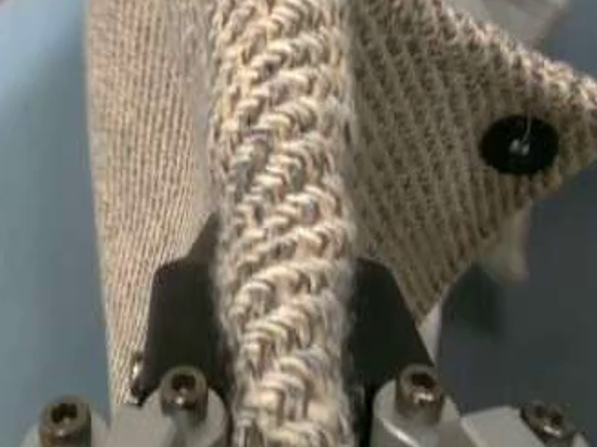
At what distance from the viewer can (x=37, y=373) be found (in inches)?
24.96

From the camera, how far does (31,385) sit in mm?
628

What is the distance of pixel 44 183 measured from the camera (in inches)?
23.98

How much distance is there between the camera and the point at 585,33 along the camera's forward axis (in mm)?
730

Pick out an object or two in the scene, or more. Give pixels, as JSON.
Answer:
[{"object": "dark button", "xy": [519, 145]}]

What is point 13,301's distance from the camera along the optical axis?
59.7cm

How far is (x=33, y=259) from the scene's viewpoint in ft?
2.00

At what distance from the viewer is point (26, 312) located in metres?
0.61
